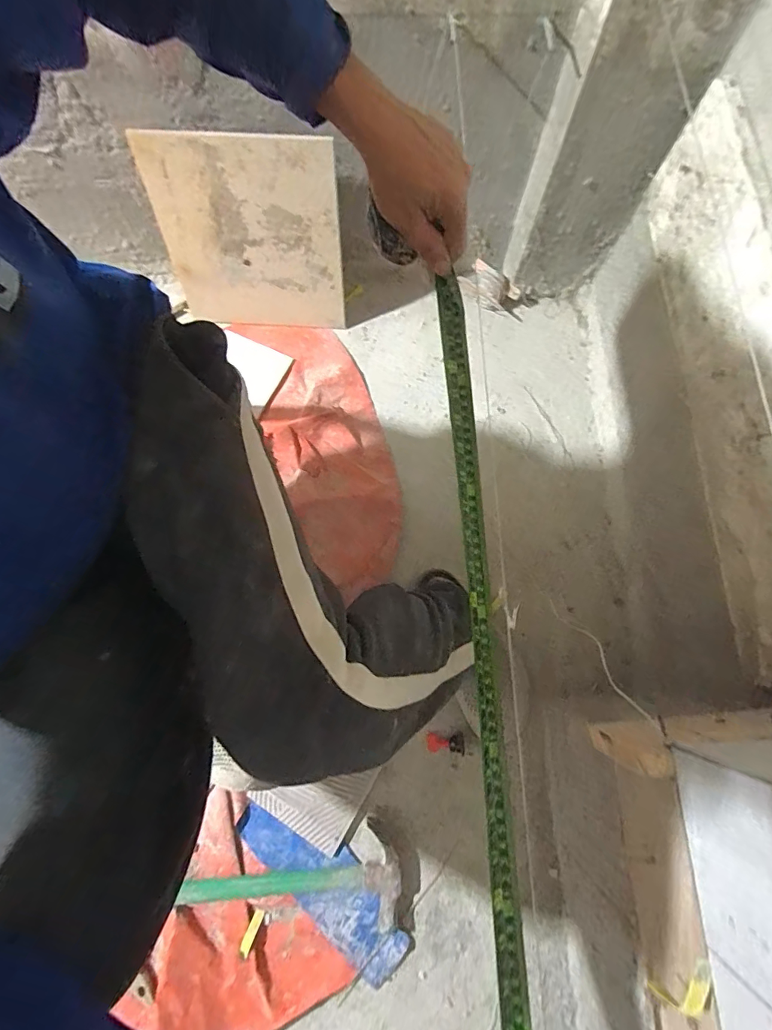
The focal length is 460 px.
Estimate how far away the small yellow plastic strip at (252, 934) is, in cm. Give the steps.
Opposite edges: (261, 909), (241, 957)
True size ≈ 7.1 cm
Apparent size = √((261 − 241)² + (957 − 909)²) = 52 px
Distance = focal length × true size / apparent size = 460 × 7.1 / 52 = 62.8 cm
